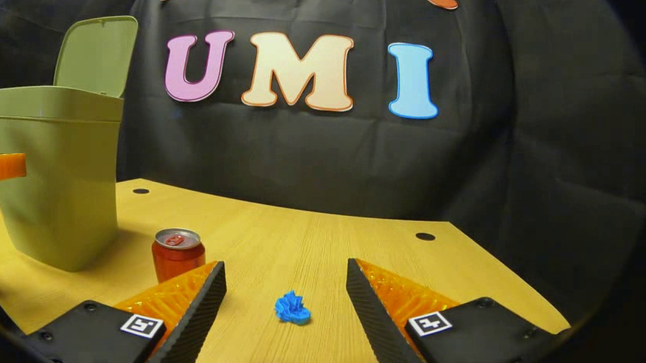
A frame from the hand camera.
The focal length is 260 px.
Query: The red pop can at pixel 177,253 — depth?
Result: 22.7 cm
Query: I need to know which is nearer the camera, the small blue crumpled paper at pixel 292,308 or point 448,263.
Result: the small blue crumpled paper at pixel 292,308
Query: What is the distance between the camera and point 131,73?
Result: 76.5 cm
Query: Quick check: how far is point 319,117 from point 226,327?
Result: 65.2 cm
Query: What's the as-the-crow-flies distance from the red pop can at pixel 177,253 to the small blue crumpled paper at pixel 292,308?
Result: 15.4 cm
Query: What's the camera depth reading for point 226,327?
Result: 23.2 cm
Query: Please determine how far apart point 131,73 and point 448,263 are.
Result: 132.4 cm
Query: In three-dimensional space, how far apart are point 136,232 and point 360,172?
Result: 61.3 cm
